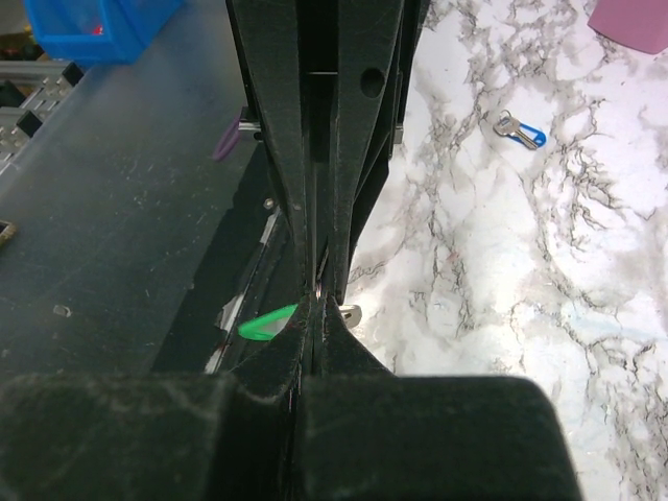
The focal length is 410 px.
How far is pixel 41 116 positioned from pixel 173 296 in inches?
18.01

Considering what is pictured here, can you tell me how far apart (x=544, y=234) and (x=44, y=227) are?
0.567 meters

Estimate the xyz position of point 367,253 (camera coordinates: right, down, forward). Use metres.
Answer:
(0.030, 0.000, 0.395)

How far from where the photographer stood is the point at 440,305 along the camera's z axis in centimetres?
35.3

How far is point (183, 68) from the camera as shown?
0.629 metres

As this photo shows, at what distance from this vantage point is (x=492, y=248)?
14.64 inches

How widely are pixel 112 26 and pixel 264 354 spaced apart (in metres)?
0.702

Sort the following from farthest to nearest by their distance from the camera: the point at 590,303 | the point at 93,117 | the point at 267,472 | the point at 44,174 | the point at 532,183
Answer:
the point at 93,117
the point at 44,174
the point at 532,183
the point at 590,303
the point at 267,472

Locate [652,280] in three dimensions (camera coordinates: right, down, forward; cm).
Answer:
(25.7, 2.2, 32.9)

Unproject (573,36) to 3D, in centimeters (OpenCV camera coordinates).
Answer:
(29.2, -26.7, 49.9)

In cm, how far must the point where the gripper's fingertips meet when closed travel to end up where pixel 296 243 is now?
2.5

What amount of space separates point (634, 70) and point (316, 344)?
535 millimetres

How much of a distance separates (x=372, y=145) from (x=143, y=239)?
382 mm

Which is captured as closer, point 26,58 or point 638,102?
point 638,102

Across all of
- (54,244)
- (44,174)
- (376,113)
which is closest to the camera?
(376,113)

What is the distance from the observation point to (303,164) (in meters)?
0.145

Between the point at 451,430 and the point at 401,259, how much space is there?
0.357m

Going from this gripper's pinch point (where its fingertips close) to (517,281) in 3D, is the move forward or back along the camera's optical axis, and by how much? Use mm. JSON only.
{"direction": "forward", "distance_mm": 202}

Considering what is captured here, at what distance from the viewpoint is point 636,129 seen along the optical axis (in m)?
0.408

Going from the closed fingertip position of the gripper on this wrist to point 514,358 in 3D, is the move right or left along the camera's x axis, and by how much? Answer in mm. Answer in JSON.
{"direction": "right", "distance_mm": 145}

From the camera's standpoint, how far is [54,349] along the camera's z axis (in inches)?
15.93

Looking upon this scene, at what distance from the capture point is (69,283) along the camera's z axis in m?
0.446

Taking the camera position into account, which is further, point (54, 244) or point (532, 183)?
point (54, 244)

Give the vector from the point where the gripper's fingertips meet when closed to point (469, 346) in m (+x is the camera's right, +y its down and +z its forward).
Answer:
(0.113, 0.056, 0.182)

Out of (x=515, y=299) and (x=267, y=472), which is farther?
(x=515, y=299)

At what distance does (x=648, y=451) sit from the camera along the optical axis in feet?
0.891

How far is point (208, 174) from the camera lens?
1.617ft
